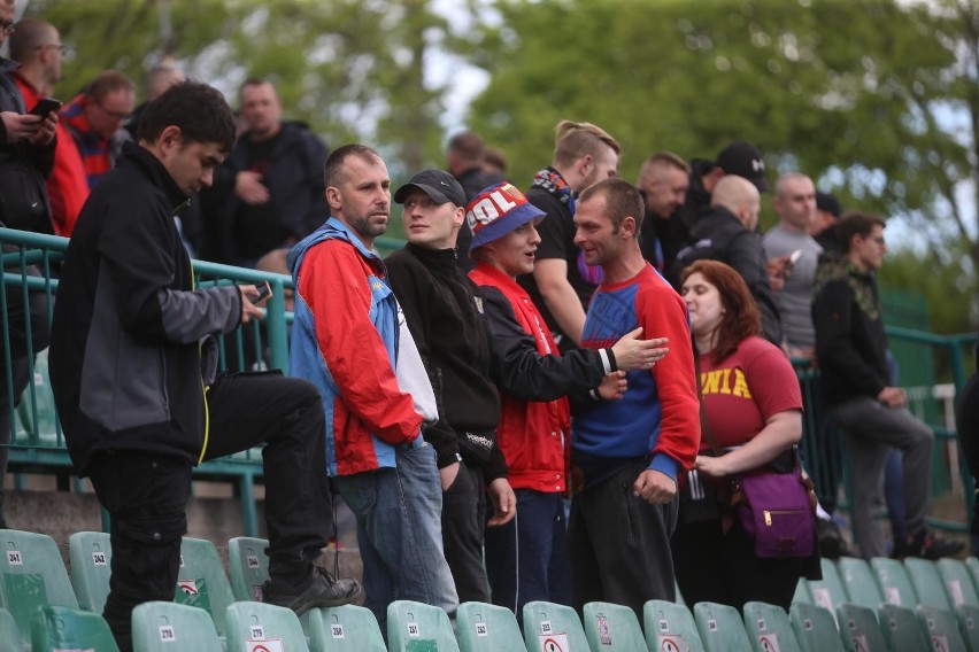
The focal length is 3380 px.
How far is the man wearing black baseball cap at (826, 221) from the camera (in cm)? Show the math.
Endpoints: (828, 193), (824, 250)
Actual span: about 36.6 cm
Span in the image = sqrt((828 - 824)^2 + (250 - 193)^2) = 57 px
Distance = focal length * actual span / span in the image = 3380 * 36.6 / 57 = 2170.3 cm
